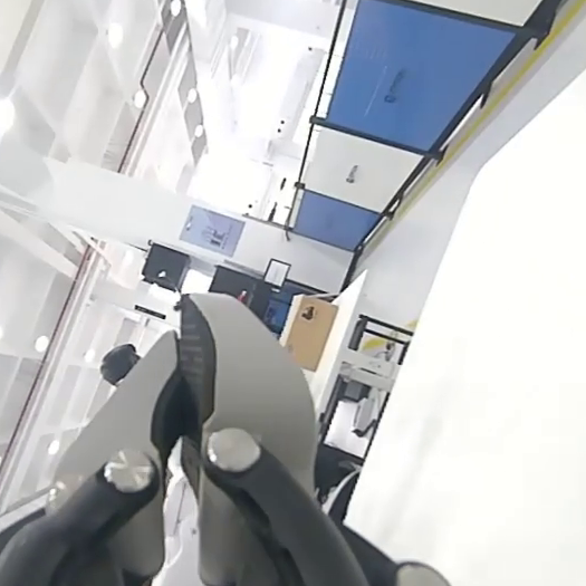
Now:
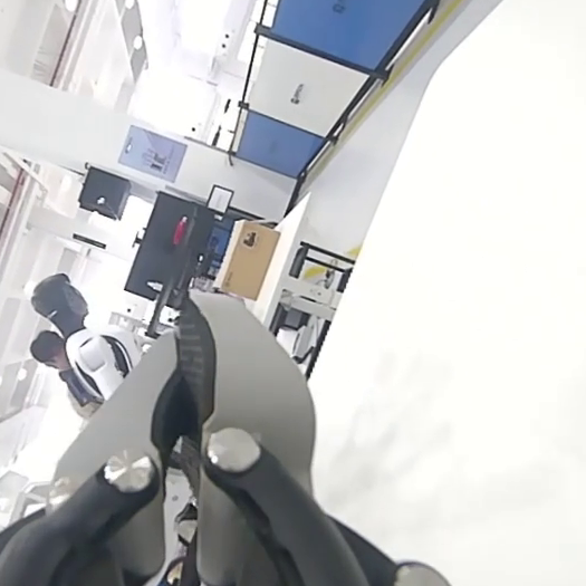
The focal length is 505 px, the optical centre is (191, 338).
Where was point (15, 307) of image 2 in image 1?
[75, 374]
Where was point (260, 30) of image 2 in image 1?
[315, 120]
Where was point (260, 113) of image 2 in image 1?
[316, 192]
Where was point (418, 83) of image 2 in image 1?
[473, 161]
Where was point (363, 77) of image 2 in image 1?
[417, 158]
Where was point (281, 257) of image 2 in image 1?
[340, 330]
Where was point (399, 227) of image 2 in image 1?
[458, 312]
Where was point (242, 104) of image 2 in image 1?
[298, 184]
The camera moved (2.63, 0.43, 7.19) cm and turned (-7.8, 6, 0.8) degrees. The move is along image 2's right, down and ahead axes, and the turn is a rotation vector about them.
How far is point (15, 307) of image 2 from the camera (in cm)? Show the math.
Match in image 1: (75, 374)
Lens distortion: small
Without the rotation = (75, 374) rotated by (7.8, -6, -0.8) degrees = (18, 307)
Disparity in x = 18 - 15 = 3 px, too small to triangulate
Depth ≈ 568.1 cm
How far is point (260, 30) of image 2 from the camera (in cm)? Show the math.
Match in image 1: (315, 120)
Lens distortion: small
Without the rotation = (315, 120) rotated by (7.8, -6, -0.8) degrees = (263, 37)
Disparity in y = 37 - 30 = 7 px, too small to triangulate
Depth ≈ 381.5 cm
